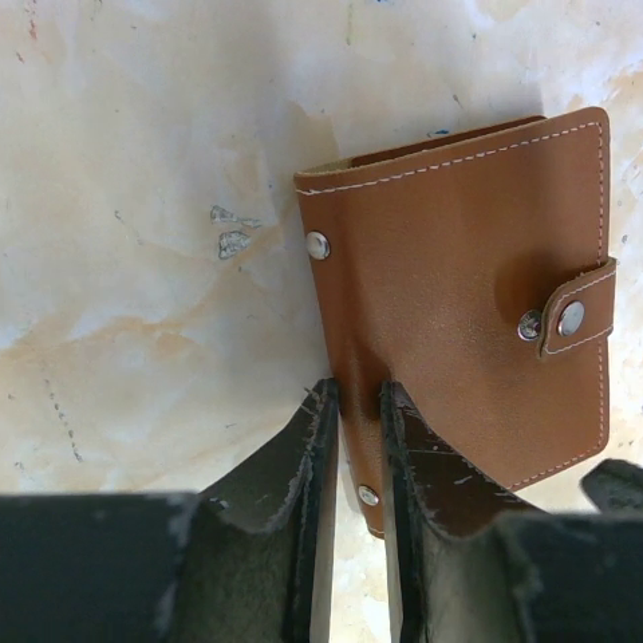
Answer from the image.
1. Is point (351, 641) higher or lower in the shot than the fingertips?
lower
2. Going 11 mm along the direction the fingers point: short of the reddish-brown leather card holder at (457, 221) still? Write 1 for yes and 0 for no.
1
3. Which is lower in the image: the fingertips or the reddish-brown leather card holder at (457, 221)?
the fingertips
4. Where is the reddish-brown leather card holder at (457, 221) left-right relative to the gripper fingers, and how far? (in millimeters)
23 to the right
